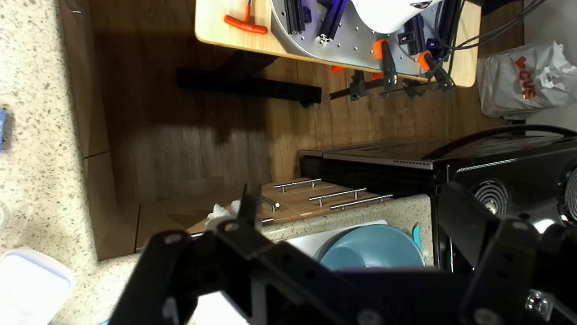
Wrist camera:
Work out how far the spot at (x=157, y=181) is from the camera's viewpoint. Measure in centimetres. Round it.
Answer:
140 centimetres or so.
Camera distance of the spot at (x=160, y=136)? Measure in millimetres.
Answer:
1394 millimetres from the camera.
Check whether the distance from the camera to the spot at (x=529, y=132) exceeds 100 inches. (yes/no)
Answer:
No.
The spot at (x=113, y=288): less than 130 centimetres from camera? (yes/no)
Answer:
Yes.
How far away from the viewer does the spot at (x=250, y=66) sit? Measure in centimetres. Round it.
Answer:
The spot at (x=250, y=66) sits about 95 centimetres away.
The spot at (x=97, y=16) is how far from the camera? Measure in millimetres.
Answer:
Close to 1270 millimetres.
